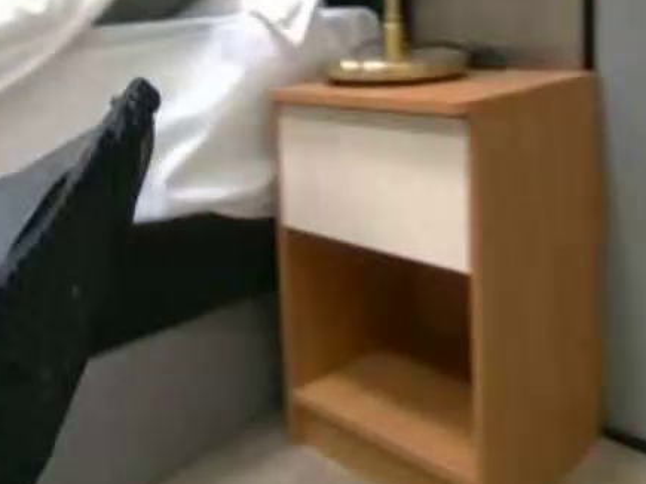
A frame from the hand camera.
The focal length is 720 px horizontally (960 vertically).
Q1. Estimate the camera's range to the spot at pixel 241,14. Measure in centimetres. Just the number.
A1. 112.6

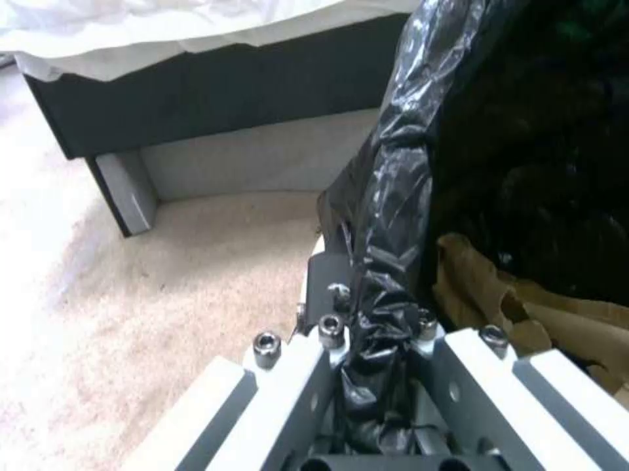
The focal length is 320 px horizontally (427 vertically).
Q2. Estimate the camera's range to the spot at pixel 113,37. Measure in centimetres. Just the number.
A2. 45.1

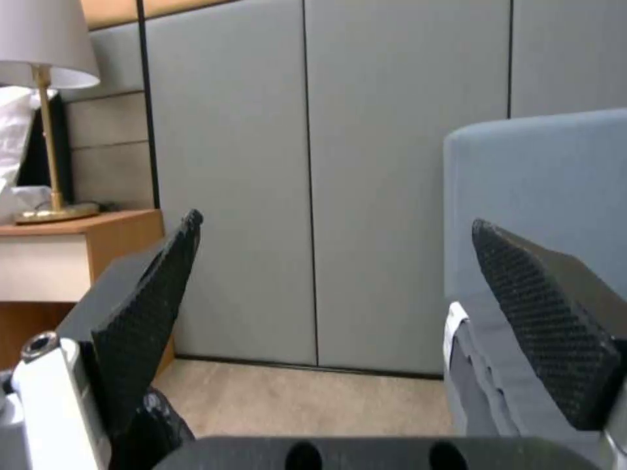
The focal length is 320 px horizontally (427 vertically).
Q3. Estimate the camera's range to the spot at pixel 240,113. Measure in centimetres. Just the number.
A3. 102.1

